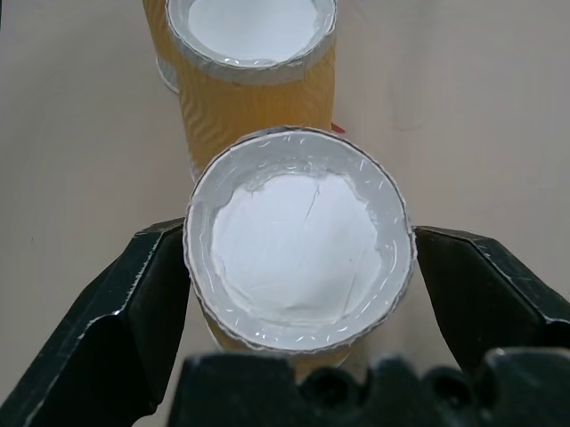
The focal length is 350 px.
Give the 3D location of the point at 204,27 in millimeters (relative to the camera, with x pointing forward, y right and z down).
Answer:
(106, -23, -56)

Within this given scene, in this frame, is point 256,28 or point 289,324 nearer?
point 289,324

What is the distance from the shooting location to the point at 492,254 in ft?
0.234

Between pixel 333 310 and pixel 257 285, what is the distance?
0.055 feet

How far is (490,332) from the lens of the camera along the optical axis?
69mm

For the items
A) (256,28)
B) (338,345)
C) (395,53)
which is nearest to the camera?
(338,345)

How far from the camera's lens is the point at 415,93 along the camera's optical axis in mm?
204

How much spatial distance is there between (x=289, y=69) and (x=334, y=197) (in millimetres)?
42

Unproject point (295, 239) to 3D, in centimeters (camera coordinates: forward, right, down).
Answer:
(8.1, 0.3, 0.6)

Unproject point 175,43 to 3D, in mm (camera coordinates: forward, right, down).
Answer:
(105, -32, -51)

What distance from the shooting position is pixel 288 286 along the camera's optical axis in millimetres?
74

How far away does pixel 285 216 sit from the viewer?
0.274 ft

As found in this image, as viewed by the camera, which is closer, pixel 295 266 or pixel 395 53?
pixel 295 266

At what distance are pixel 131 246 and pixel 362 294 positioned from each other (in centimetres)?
5.0

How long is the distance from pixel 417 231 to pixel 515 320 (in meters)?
0.041

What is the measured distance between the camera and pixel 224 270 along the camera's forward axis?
0.076 meters

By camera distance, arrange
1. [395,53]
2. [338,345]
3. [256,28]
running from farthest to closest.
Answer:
[395,53] → [256,28] → [338,345]

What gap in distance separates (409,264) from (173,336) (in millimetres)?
55

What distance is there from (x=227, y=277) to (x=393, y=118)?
15.6 cm

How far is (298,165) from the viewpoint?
0.292 feet

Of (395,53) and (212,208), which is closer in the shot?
(212,208)

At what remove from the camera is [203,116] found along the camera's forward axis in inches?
4.69

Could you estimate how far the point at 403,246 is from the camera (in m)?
0.078
